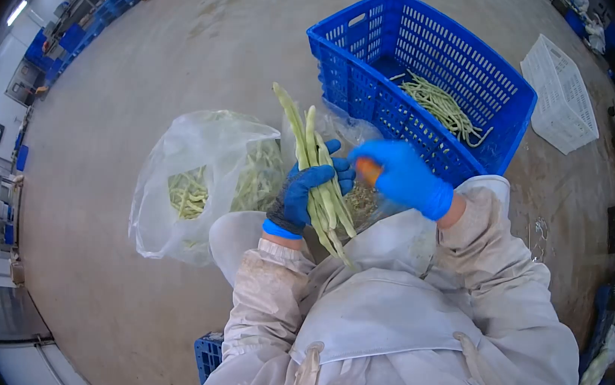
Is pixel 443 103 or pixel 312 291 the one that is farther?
pixel 443 103

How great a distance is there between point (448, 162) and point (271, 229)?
0.50 m

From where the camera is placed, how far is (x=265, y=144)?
2.269 ft

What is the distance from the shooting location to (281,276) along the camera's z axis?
0.33 metres

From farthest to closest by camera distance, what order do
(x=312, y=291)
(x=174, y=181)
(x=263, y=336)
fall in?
(x=174, y=181), (x=312, y=291), (x=263, y=336)

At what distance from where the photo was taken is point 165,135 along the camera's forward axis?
0.68m

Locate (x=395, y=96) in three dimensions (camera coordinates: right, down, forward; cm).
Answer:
(22.3, -24.5, 52.8)

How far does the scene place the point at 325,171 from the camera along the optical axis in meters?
0.34

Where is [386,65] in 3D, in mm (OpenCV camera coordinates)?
(412, -665, 1031)

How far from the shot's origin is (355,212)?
803 millimetres

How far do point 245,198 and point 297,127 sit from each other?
1.161ft

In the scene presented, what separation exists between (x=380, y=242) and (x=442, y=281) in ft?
0.76

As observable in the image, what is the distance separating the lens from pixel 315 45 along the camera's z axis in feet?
2.04

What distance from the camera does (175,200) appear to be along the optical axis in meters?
0.70

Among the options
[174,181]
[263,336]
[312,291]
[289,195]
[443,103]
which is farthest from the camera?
[443,103]

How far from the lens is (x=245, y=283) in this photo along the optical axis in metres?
0.34

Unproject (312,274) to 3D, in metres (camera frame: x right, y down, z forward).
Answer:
(0.010, 0.165, 0.448)

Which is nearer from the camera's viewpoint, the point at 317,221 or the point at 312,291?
the point at 317,221

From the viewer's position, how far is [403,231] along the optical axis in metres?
0.54

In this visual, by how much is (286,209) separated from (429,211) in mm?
204

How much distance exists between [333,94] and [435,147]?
45.7 centimetres

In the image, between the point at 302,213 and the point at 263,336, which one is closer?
the point at 263,336

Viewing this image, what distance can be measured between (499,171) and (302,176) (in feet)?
1.54
